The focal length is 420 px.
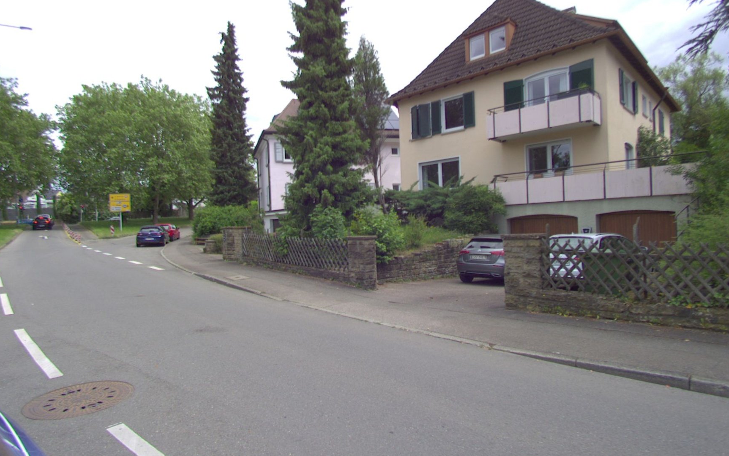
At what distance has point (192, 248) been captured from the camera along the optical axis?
24.7m

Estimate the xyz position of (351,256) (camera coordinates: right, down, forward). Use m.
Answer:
(-0.31, 0.69, 10.34)

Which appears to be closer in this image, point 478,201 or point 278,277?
point 278,277

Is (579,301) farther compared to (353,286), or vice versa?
(353,286)

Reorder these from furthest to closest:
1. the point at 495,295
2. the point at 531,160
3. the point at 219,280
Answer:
1. the point at 531,160
2. the point at 219,280
3. the point at 495,295

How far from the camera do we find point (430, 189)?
19.0 metres

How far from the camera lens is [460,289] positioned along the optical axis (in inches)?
418

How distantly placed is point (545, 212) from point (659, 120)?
44.8 feet

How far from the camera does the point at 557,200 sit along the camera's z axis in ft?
51.0

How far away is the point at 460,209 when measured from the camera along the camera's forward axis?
16.6 m

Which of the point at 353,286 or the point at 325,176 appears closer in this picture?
the point at 353,286

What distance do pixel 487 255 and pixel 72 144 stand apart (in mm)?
58220

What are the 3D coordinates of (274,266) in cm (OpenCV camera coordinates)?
(-292, 122, 1352)

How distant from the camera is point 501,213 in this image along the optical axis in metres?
16.9

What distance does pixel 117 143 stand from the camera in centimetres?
5091

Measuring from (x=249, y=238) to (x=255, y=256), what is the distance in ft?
2.88

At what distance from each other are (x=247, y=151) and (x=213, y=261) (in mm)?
17143

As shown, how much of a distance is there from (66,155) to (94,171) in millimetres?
4967

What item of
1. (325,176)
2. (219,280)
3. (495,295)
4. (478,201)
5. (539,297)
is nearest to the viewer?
(539,297)

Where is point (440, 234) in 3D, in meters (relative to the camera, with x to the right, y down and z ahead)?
(2.77, 0.21, 15.55)

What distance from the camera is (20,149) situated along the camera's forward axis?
47.9 meters

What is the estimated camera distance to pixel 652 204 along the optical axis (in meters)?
13.7

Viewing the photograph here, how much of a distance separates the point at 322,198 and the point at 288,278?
2.69 m
